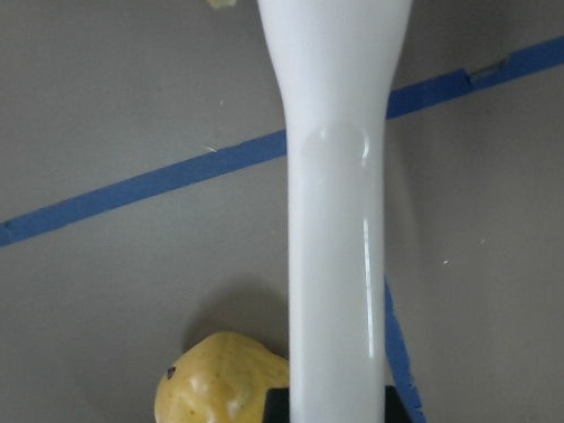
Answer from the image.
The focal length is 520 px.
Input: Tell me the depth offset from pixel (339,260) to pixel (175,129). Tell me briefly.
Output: 8.3 centimetres.
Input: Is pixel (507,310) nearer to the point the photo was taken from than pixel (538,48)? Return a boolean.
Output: False
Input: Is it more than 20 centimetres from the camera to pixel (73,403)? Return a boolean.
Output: True
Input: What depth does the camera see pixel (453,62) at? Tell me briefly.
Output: 19.3 centimetres, roughly.
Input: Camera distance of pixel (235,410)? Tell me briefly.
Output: Depth: 19.3 centimetres.
